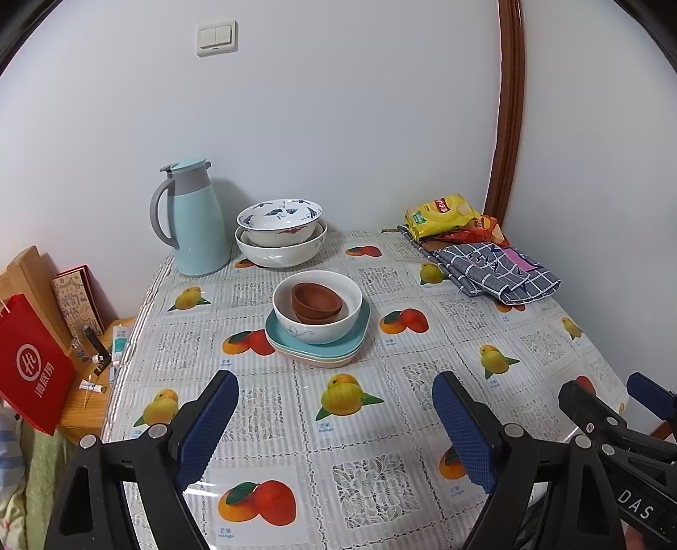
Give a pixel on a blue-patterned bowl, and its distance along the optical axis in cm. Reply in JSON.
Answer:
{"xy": [280, 213], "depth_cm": 63.2}

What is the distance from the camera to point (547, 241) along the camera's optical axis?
24.38 inches

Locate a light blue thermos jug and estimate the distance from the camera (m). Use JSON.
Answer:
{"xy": [193, 224], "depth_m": 0.478}

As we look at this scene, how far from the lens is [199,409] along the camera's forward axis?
77 millimetres

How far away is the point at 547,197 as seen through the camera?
591 mm

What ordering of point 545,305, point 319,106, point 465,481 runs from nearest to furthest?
point 465,481
point 545,305
point 319,106

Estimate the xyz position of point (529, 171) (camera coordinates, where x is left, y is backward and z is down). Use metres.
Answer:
(-0.570, -0.636, -0.327)

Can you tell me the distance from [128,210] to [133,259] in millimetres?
140

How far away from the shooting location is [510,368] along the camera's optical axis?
0.348 metres

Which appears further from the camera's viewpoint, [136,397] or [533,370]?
[533,370]

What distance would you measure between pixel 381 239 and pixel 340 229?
11.7cm

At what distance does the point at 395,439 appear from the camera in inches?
10.56

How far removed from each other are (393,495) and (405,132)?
2.442ft

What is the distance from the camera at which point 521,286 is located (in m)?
0.500

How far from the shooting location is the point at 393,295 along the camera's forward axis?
1.619 feet

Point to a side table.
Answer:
(77, 414)

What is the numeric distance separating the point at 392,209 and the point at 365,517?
2.313ft

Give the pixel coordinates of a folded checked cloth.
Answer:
(496, 271)

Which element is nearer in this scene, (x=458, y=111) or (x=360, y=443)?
(x=360, y=443)

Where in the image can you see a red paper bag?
(25,369)

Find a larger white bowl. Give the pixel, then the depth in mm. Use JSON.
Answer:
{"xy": [282, 256], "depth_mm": 503}

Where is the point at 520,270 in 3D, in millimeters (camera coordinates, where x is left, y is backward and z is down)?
(-417, -530, -19)

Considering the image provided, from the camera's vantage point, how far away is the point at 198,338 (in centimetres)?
38.7
